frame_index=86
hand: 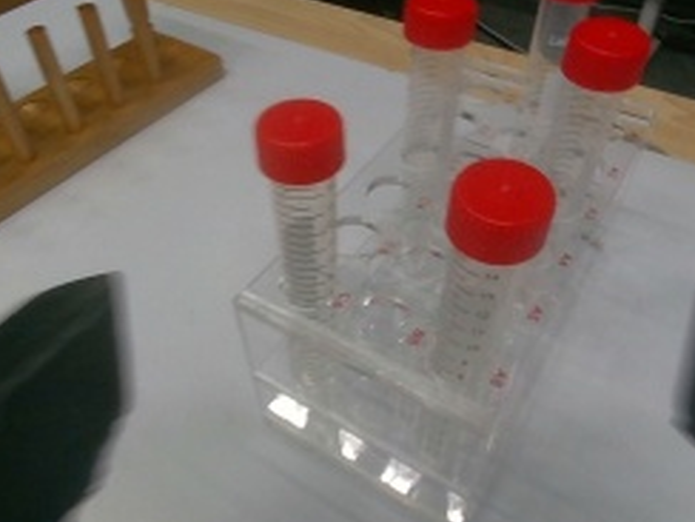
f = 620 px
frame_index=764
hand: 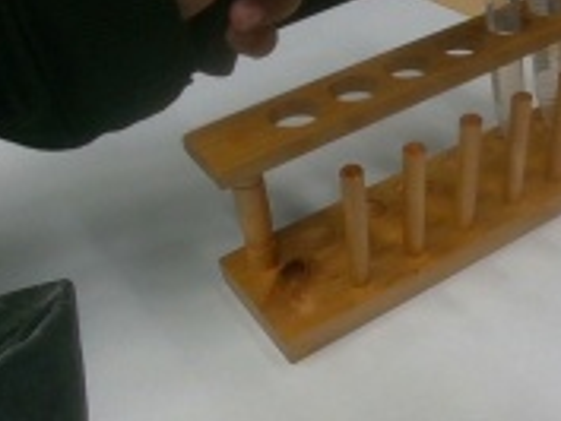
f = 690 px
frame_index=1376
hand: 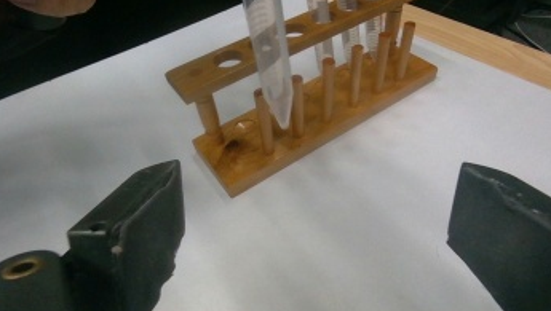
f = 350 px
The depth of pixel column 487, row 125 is 30 centimetres.
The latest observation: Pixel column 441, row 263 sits 22 centimetres from the camera.
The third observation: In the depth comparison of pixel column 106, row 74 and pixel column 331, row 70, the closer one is pixel column 331, row 70.
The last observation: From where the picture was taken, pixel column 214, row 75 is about 24 centimetres away.
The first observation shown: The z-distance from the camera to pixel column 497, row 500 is 21 centimetres.
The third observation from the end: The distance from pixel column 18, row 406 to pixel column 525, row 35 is 180 centimetres.
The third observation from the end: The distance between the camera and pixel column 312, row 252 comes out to 16 centimetres.
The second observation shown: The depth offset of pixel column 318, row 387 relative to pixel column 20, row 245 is -11 centimetres.
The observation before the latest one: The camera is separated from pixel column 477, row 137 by 29 centimetres.
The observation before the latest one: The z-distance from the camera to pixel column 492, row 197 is 34 centimetres.
